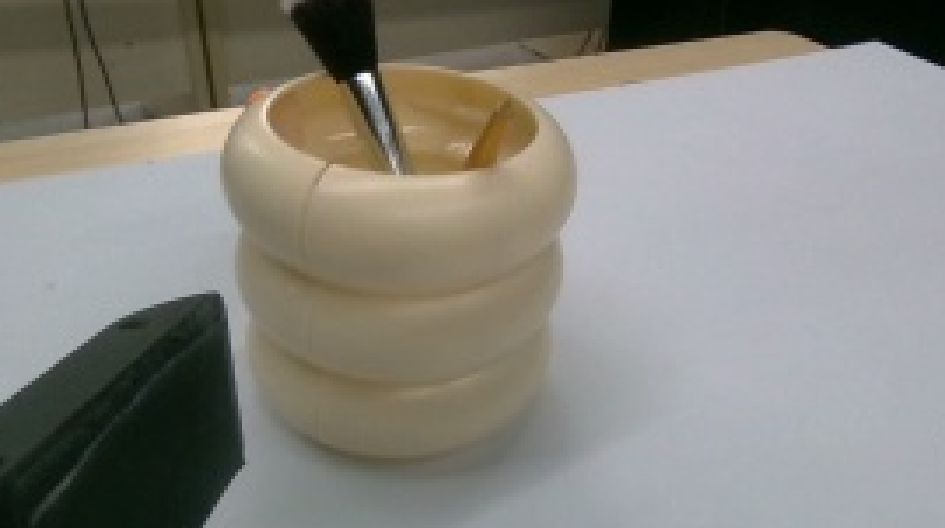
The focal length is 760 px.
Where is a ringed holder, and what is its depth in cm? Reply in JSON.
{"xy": [397, 270], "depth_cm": 19.2}
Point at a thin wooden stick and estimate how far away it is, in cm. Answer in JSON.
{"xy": [488, 134], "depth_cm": 24.3}
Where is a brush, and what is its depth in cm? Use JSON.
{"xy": [351, 50], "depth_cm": 23.1}
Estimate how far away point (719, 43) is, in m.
0.699
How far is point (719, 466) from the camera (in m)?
0.250
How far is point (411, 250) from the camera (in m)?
0.189
